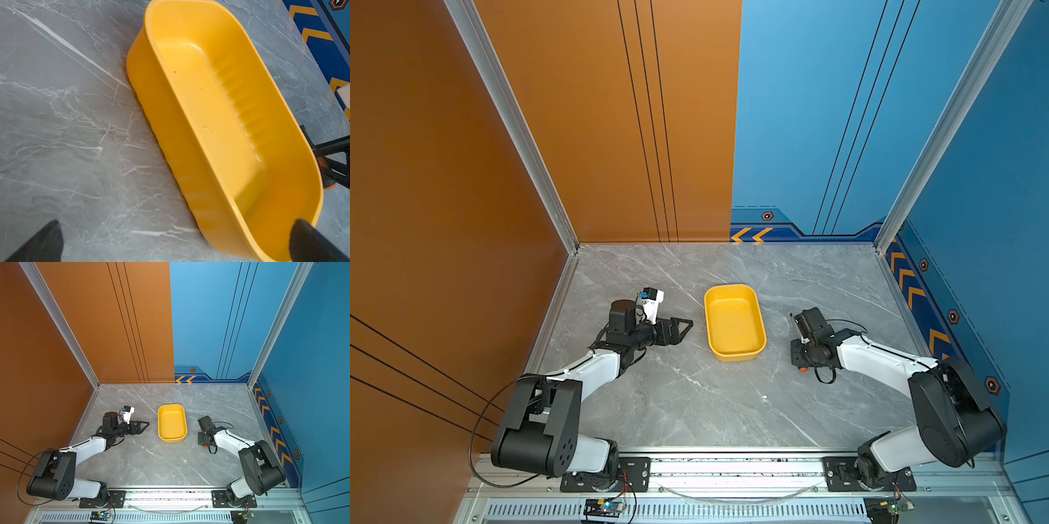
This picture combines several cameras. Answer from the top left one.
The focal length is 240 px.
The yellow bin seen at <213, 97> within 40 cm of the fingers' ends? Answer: yes
